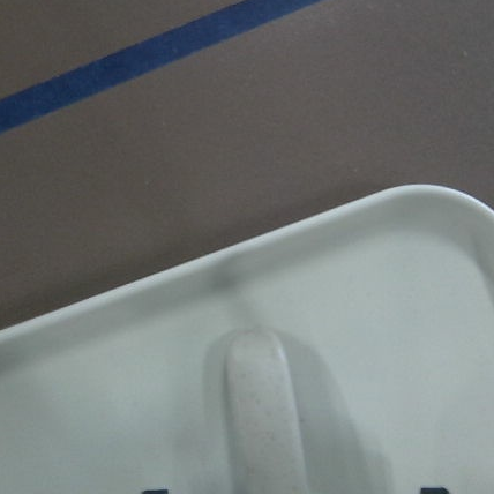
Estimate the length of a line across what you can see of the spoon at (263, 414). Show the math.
Physical span ~ 2.1 cm
Edges: (227, 419), (296, 410)
Apparent span = sqrt((296 - 227)**2 + (419 - 410)**2) = 70 px
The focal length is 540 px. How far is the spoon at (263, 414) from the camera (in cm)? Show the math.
Depth = focal length * physical span / apparent span = 540 * 2.1 / 70 = 16.2 cm
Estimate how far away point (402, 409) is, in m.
0.16
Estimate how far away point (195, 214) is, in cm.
16.6
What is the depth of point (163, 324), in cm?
16.1
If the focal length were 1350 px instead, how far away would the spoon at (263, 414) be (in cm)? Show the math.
Depth = focal length * physical span / apparent span = 1350 * 2.1 / 70 = 40.5 cm
